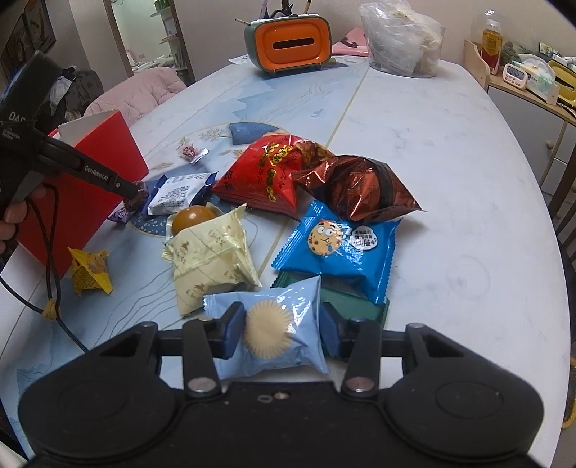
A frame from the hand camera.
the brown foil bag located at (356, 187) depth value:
7.3 inches
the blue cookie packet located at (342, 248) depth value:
7.2 inches
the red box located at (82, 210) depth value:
10.3 inches
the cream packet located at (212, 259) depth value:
7.3 inches
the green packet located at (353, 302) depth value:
6.9 inches
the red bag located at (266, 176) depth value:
8.5 inches
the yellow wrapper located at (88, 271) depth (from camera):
7.9 inches
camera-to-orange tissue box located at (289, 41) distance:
18.9 inches
